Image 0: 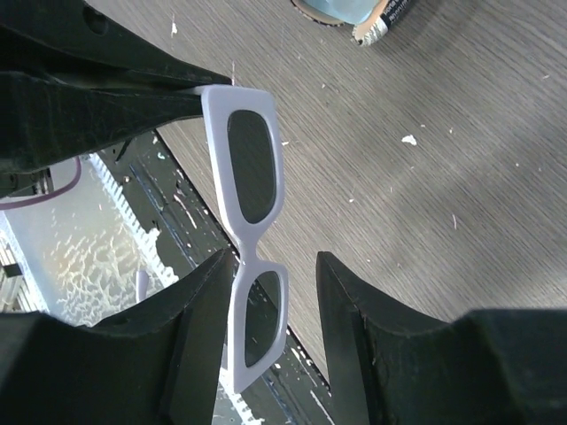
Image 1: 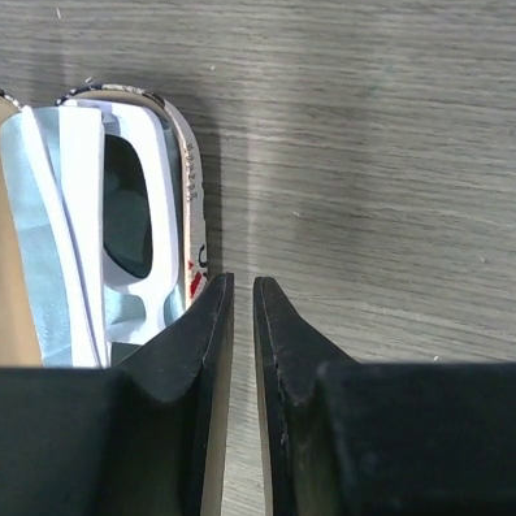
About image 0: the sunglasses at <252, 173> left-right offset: 0.4 inches left
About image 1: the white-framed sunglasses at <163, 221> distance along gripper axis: 0.6 inches
